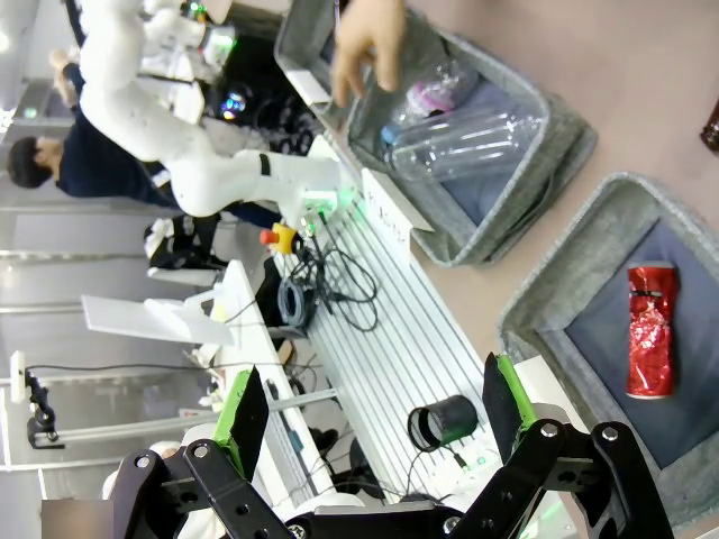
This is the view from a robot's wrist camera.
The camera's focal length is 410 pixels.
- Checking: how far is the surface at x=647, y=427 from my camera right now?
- 33.3 centimeters or so.
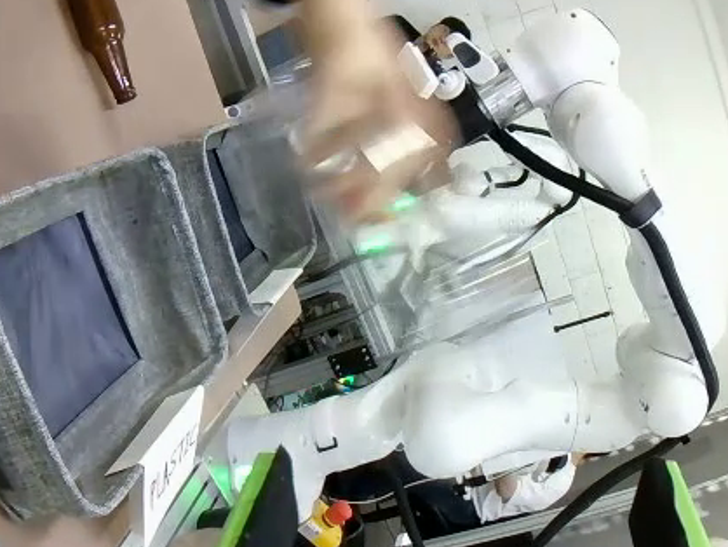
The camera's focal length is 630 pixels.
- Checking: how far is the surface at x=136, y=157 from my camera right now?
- 53.5 centimeters or so.
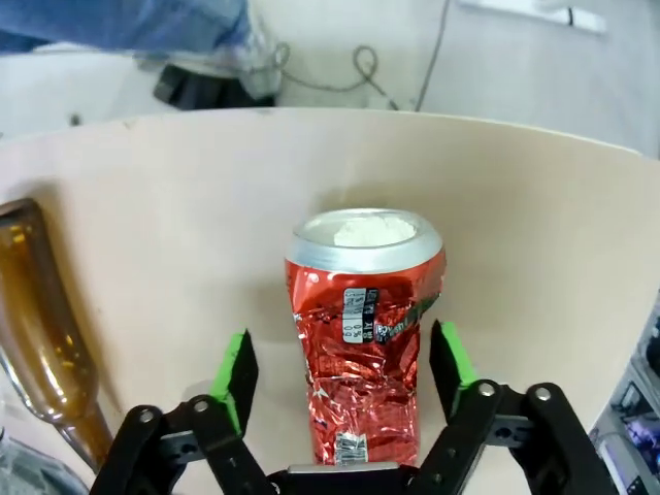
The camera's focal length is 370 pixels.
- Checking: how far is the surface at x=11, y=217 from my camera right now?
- 12.9 centimeters or so.
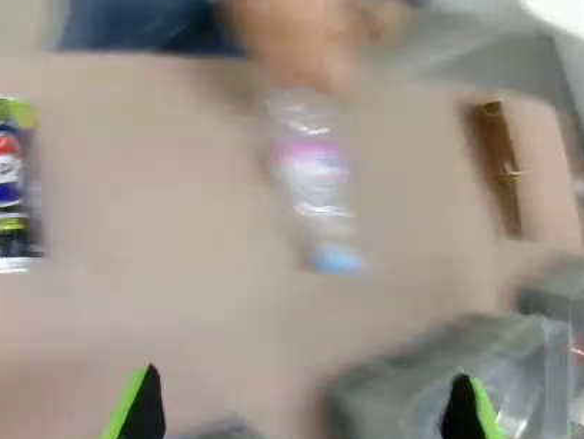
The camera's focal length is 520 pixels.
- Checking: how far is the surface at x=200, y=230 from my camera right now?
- 41.3 centimeters or so.
